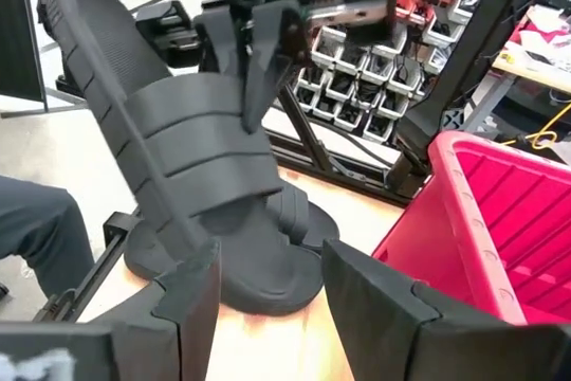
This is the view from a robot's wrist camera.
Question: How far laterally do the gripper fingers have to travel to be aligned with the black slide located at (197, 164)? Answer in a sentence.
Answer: With respect to the gripper tips, the lateral displacement of the black slide located at (197, 164) is 3.6 cm to the left.

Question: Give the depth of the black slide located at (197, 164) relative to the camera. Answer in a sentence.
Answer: Looking through the camera, the black slide located at (197, 164) is about 21.3 cm away.

